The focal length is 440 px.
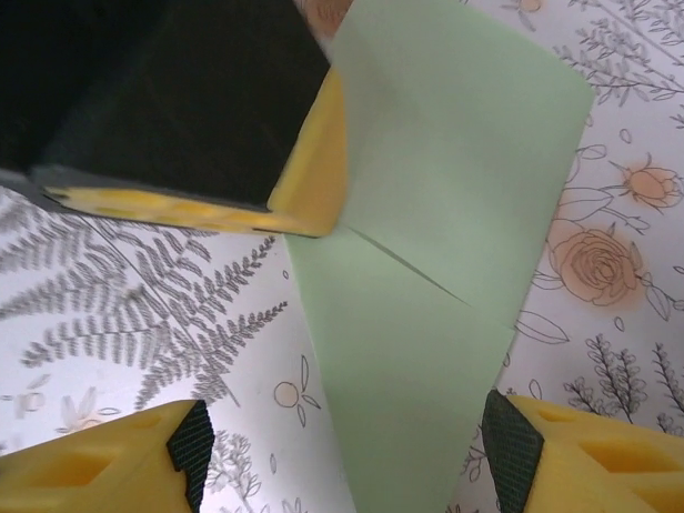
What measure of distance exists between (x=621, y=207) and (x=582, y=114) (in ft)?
0.129

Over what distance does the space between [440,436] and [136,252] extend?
0.411 feet

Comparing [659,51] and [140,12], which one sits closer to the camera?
[140,12]

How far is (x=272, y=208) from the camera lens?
81 millimetres

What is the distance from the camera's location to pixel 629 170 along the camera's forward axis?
15.8 cm

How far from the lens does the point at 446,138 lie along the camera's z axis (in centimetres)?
16.5

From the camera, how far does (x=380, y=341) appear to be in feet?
0.484

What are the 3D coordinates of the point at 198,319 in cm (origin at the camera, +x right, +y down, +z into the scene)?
(-5.1, 2.2, 15.3)

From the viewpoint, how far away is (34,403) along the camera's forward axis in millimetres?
148

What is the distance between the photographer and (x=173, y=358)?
15.0cm

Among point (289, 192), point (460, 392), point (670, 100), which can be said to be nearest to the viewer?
point (289, 192)

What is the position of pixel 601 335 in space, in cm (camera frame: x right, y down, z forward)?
(8.7, 2.7, 14.4)

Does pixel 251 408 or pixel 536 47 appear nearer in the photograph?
pixel 251 408

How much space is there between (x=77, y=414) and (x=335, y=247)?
0.346ft

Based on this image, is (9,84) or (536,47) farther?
(536,47)

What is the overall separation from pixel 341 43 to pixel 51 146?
5.63 inches

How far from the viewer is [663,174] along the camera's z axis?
6.19 inches

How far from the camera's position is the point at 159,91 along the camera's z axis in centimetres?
6.6

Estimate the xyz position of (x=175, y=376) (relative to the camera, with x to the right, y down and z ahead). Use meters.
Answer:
(-0.057, 0.041, 0.148)

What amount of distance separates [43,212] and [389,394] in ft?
0.484

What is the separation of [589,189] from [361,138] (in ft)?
0.284

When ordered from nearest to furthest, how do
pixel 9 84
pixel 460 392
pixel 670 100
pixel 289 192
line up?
pixel 9 84, pixel 289 192, pixel 460 392, pixel 670 100

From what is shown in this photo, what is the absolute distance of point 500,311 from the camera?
14.8 centimetres
